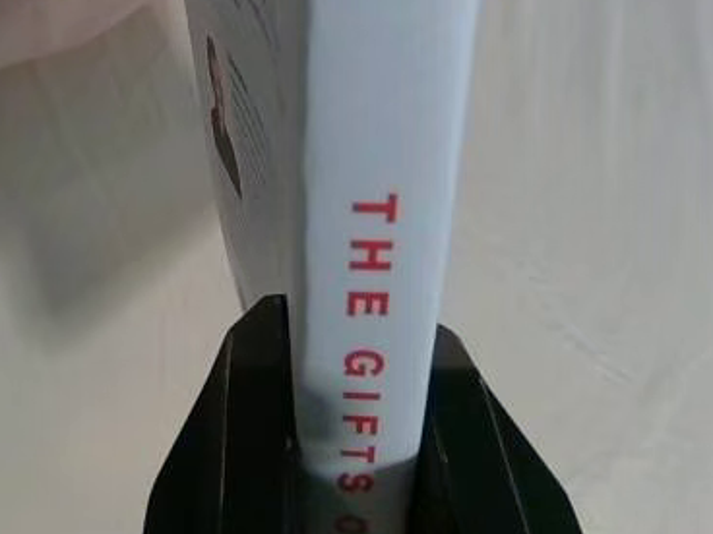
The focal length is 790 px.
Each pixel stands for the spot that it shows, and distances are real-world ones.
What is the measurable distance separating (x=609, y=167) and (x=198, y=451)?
461 millimetres

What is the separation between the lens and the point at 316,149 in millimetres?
60

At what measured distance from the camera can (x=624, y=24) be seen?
534 millimetres

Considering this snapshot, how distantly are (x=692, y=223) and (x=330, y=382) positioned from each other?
0.53m

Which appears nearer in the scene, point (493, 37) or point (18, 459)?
point (18, 459)

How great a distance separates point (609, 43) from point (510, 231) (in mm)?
173

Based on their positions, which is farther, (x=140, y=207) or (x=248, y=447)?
(x=140, y=207)

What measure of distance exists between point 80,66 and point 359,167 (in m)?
0.26

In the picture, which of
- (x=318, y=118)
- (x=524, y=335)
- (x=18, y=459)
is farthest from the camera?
(x=524, y=335)

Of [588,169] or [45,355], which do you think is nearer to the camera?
[45,355]

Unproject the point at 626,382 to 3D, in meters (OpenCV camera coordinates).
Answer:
(0.152, 0.065, 0.471)

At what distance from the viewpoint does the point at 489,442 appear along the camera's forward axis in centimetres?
7.7

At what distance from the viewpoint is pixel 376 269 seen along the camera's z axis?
0.212ft

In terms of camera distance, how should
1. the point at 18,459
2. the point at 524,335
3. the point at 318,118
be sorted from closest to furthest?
the point at 318,118 → the point at 18,459 → the point at 524,335

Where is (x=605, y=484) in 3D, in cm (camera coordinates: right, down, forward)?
(13.2, 11.7, 44.6)

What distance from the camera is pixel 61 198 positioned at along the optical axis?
0.28m

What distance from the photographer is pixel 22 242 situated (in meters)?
0.27

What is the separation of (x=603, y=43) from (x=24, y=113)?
0.38 meters

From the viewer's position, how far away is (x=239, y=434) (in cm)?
7.4

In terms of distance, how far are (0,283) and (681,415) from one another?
0.40 m

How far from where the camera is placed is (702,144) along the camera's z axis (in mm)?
568

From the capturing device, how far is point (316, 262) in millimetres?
64

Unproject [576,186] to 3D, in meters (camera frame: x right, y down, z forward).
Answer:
(0.126, -0.047, 0.472)
